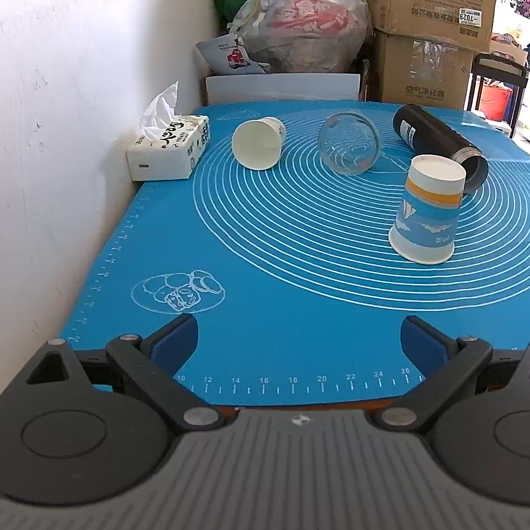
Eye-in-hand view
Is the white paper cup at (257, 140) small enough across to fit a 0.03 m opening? No
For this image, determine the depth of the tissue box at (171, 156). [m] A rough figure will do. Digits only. 0.41
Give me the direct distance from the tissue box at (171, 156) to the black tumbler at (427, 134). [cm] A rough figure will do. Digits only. 35
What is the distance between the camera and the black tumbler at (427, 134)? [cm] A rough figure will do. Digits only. 44
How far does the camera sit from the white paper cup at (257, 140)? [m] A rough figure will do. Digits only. 0.43
